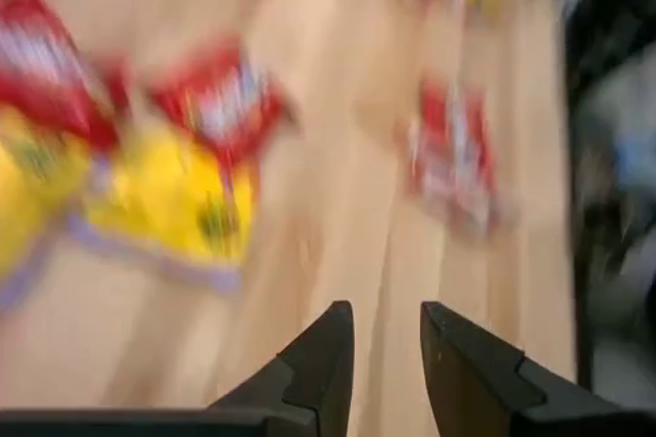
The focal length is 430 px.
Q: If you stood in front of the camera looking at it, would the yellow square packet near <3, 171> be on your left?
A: no
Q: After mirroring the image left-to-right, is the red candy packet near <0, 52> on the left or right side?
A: right
